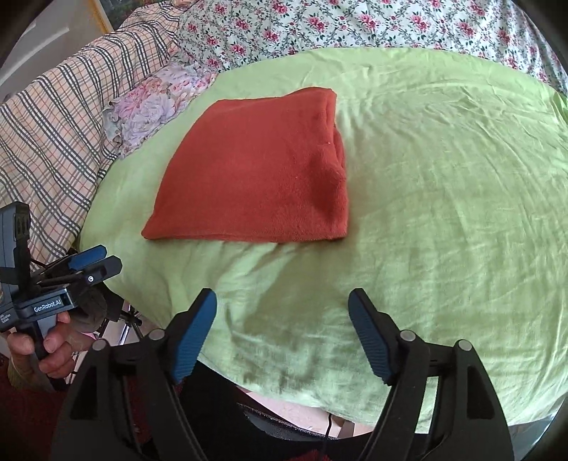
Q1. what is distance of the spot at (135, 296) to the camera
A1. Seen from the camera, the spot at (135, 296) lies at a depth of 23cm.

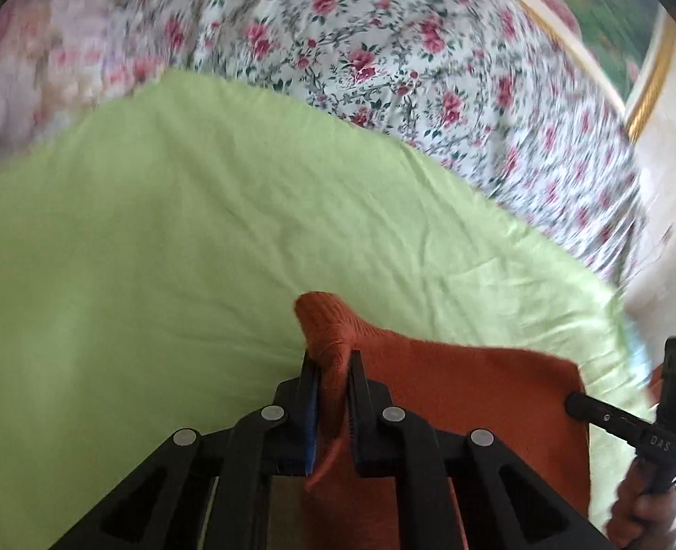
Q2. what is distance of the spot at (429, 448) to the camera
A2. Seen from the camera, the spot at (429, 448) lies at a depth of 6cm.

